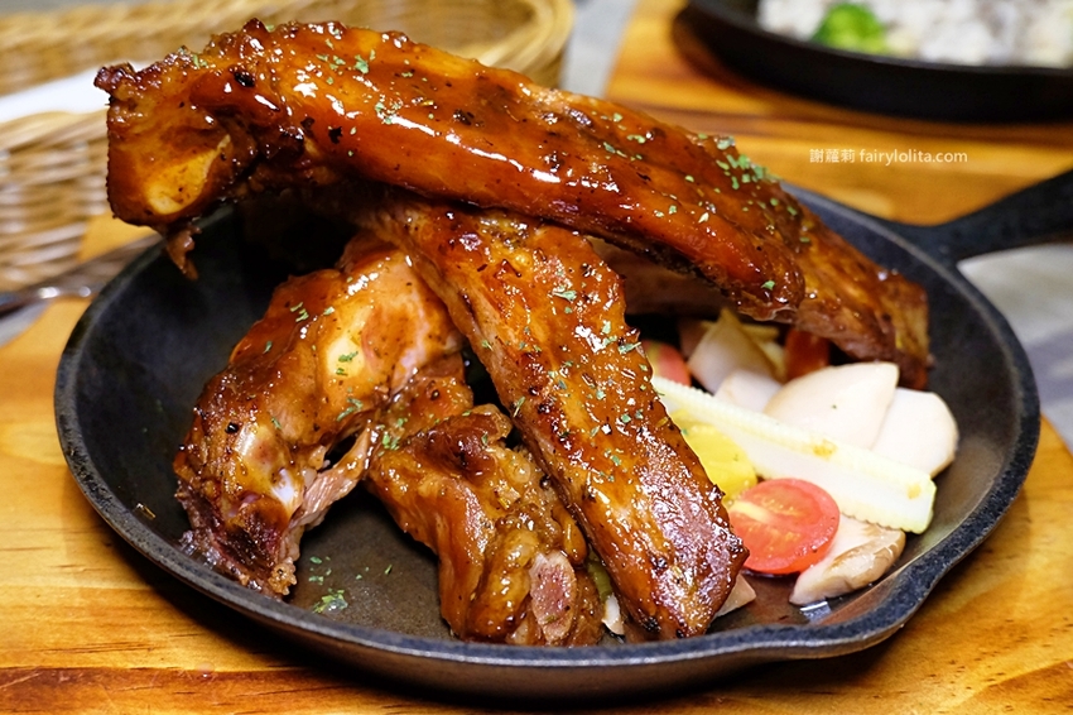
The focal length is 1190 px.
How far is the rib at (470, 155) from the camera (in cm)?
31.3
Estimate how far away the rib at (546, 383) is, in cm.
29.5
